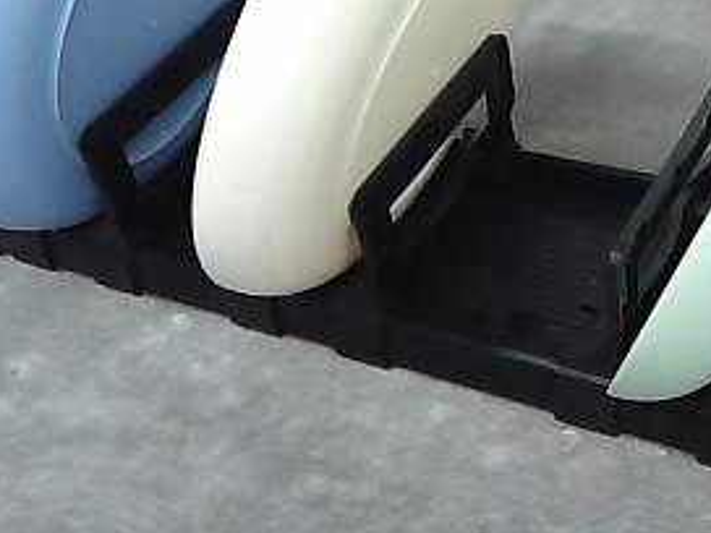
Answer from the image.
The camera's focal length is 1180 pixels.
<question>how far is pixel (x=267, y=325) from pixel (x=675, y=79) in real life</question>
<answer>About 21.6 cm.</answer>
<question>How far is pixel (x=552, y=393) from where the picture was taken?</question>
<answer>Roughly 39.1 cm from the viewpoint.</answer>
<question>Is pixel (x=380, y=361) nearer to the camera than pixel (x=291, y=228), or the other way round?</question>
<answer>pixel (x=291, y=228)</answer>
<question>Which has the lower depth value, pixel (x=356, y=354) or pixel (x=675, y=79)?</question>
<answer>Pixel (x=356, y=354), I think.</answer>
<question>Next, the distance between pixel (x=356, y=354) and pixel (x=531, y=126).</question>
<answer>About 14.8 cm.</answer>
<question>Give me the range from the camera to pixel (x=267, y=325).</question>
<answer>46.1 cm.</answer>
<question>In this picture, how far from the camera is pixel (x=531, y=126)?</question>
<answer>The depth is 52.4 cm.</answer>
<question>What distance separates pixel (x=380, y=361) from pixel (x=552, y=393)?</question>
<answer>Looks like 7.2 cm.</answer>
